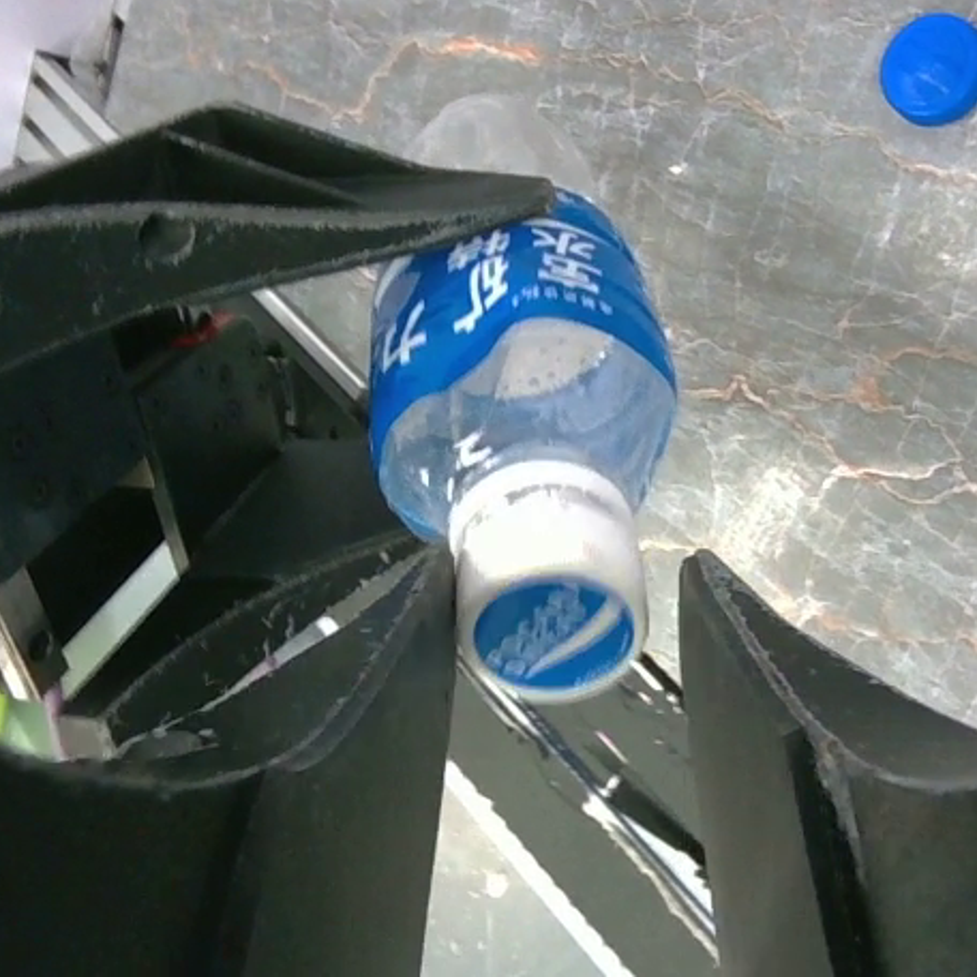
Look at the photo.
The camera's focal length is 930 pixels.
[request] Splitting the photo down the middle, which half would be safe to throw away if the solid blue cap at [939, 54] is needed, left or right? Answer in JSON.
[reply] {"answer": "left"}
[request] Suppose the bottle at [523, 378] is pushed on its left side, camera view. Does it slide toward the solid blue cap at [939, 54]? Answer in JSON.
[reply] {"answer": "yes"}
[request] Sweeping upward from the bottom border of the picture, would the bottle at [523, 378] be reached after the solid blue cap at [939, 54]? Answer in JSON.
[reply] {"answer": "no"}
[request] Viewing this photo on a small screen that starts at the top and scrolls down, which of the white cap at [540, 521] or the solid blue cap at [939, 54] comes into view last? Answer in JSON.
[reply] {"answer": "the white cap"}
